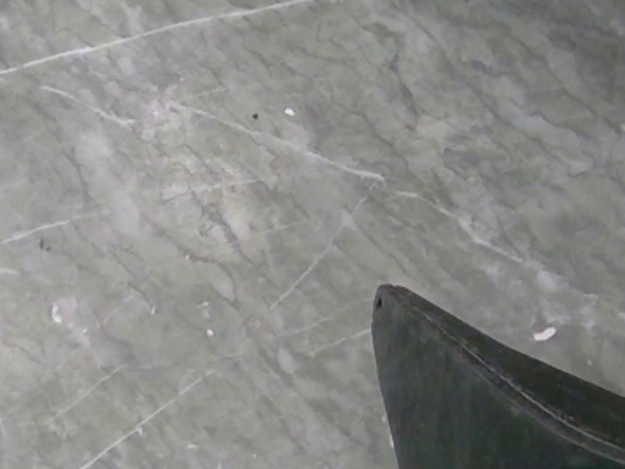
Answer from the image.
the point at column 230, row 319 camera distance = 30 centimeters
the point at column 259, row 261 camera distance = 31 centimeters
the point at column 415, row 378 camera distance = 13 centimeters
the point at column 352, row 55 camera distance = 32 centimeters
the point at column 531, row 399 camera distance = 9 centimeters
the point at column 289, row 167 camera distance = 31 centimeters
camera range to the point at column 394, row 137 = 32 centimeters
